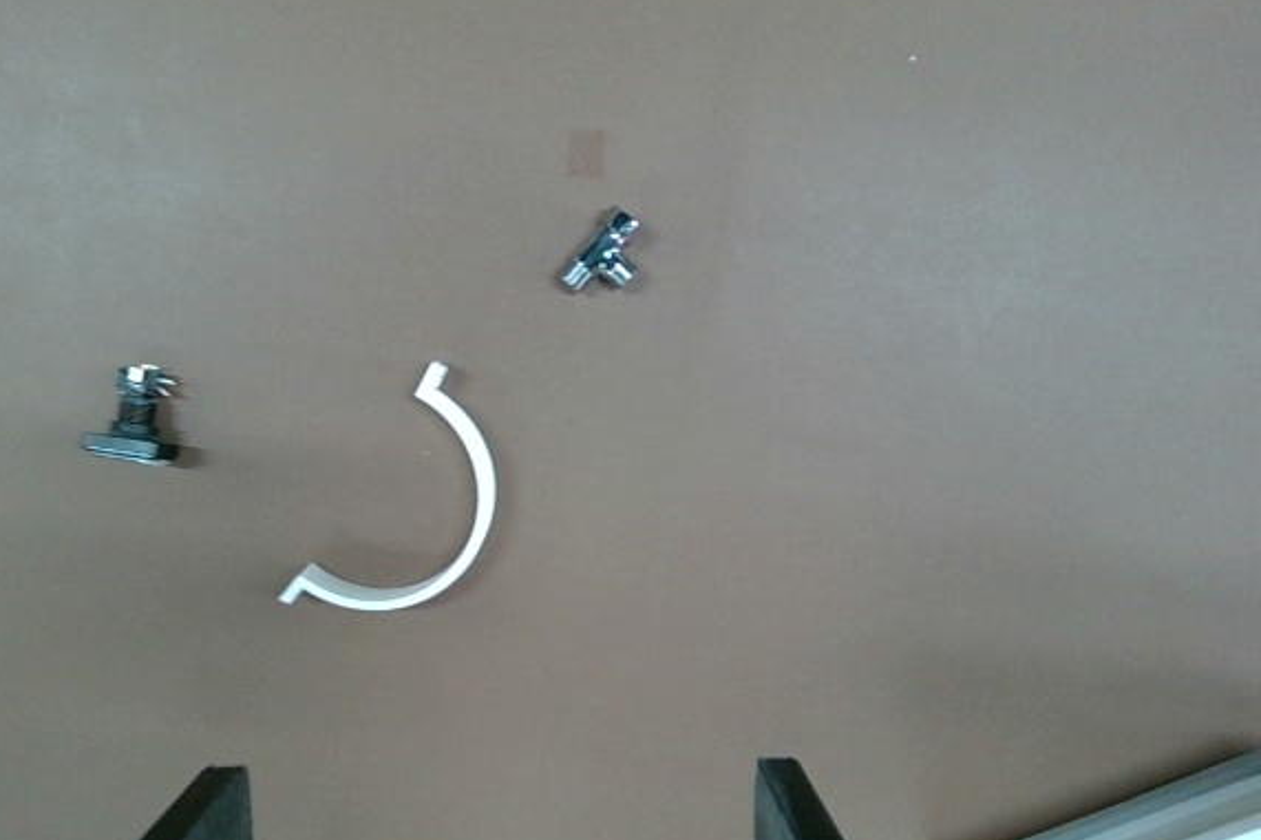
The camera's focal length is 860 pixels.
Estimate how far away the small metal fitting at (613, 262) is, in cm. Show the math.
True size ≈ 3.5 cm
Opposite edges: (588, 244), (633, 277)
Size in the image = √((633 - 588)² + (277 - 244)²) = 56 px
Depth = focal length × true size / size in the image = 860 × 3.5 / 56 = 53.8 cm
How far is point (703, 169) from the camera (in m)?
0.554
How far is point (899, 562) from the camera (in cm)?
58.7
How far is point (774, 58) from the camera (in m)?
0.543
